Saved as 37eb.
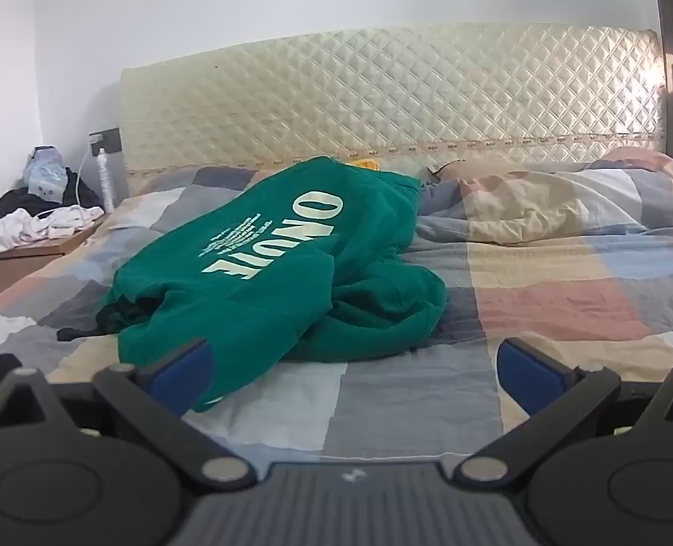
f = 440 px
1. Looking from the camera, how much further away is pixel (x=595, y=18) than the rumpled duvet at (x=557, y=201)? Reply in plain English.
I'd say 0.4 m.
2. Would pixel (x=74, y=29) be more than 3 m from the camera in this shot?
No
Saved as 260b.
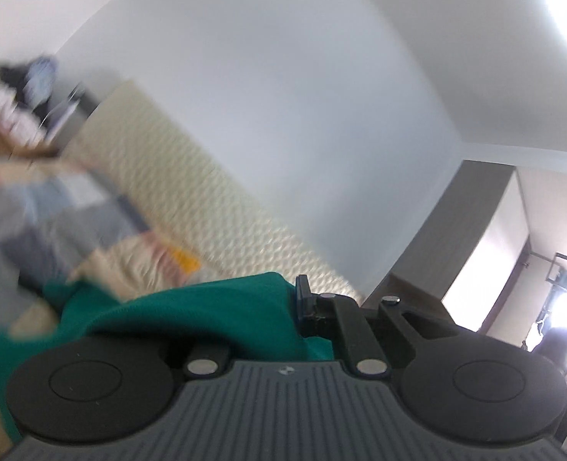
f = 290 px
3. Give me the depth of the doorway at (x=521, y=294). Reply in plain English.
I'd estimate 2.4 m.
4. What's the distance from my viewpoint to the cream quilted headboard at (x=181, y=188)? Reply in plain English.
1.4 m, roughly.
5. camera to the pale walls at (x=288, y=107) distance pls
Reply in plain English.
Around 1.7 m.
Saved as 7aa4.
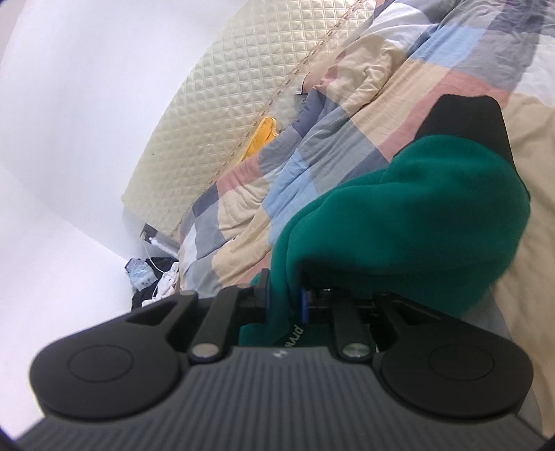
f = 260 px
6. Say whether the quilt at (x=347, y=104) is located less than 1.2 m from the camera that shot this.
Yes
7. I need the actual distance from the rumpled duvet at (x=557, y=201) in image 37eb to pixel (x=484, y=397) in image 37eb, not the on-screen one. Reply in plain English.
Roughly 0.6 m in a straight line.
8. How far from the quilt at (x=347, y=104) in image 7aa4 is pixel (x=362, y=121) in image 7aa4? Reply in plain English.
Around 0.1 m, point to point.
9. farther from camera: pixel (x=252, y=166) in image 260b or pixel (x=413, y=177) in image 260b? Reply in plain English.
The farther one is pixel (x=413, y=177) in image 260b.
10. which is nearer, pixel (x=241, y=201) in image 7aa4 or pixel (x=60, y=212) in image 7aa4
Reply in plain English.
Pixel (x=241, y=201) in image 7aa4 is nearer the lens.
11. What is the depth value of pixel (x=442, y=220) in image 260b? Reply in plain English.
Its depth is about 2.2 m.
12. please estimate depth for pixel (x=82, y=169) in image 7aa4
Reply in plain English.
Somewhere near 1.3 m.
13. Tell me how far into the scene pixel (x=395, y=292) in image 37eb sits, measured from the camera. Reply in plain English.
0.6 m.
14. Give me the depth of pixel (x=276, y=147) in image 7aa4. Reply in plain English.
0.8 m or so.
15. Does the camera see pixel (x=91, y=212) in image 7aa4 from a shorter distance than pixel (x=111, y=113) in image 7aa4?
No
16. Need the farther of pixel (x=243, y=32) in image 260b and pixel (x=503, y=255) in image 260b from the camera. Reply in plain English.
My answer is pixel (x=503, y=255) in image 260b.
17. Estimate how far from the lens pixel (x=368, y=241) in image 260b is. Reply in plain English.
I'd estimate 2.1 m.
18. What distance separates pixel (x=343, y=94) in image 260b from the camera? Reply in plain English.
Roughly 1.8 m.
